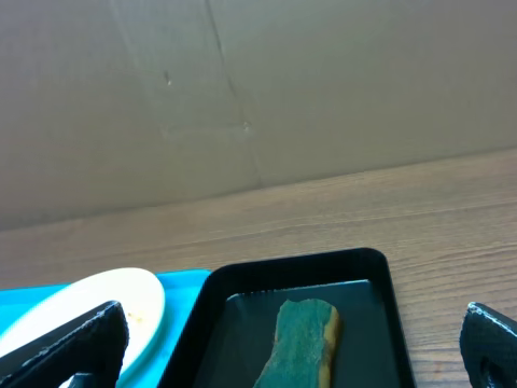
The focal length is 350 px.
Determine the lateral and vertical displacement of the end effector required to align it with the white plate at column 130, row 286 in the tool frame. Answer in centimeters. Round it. Move the gripper 19 centimeters left and 20 centimeters down.
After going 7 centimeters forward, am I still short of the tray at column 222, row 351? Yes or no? yes
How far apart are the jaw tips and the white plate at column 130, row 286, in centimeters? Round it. Around 38 centimeters to the white plate.
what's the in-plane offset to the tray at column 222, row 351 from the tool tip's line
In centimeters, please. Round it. 7 centimeters left and 20 centimeters down, roughly.
